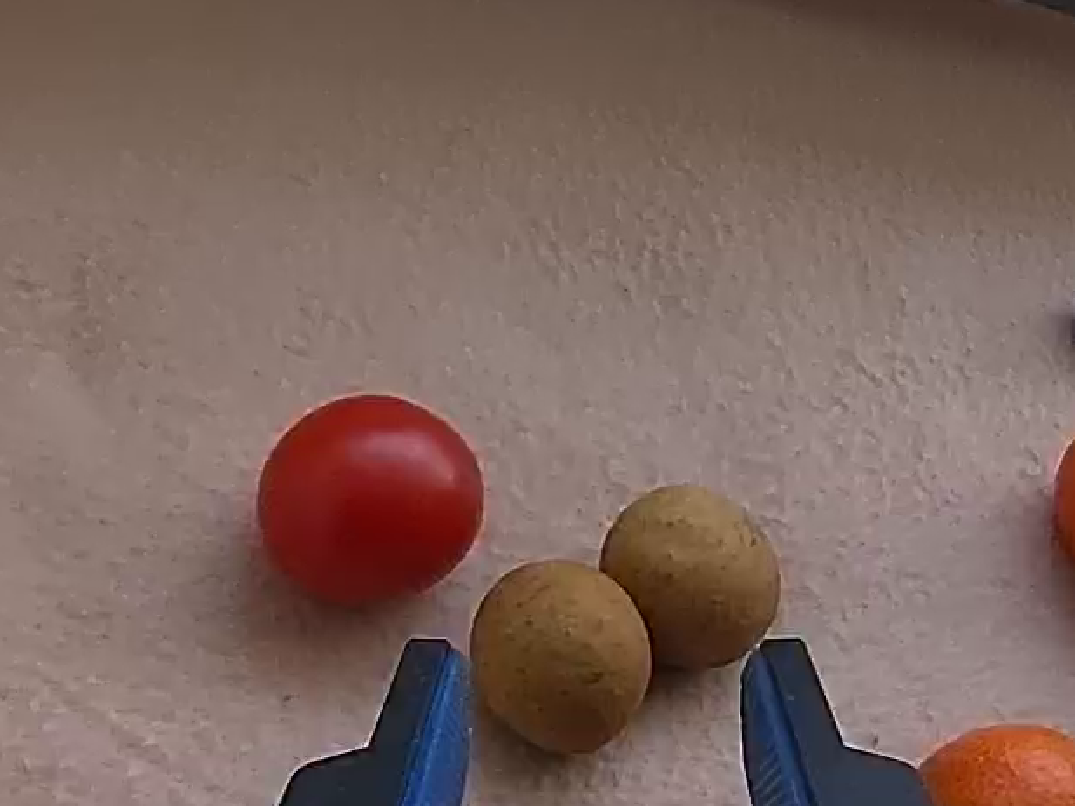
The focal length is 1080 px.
A pointer held at the small round brown fruit at (563, 655) should indicate the rough orange at (1020, 789). Which way in the image does it aim horizontally, left or right?
Options: left | right
Answer:
right
If the rough orange at (1020, 789) were pushed sideways toward the image's nearest edge, would it go left or right?
Options: right | left
Answer:
right
